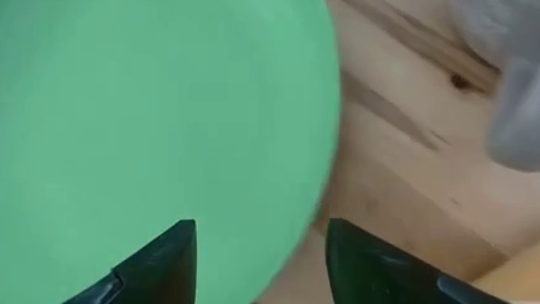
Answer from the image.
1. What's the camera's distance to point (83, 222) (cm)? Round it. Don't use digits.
Twenty-three centimetres
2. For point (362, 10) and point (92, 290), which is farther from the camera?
Point (362, 10)
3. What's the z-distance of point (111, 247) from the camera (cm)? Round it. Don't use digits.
Twenty-two centimetres
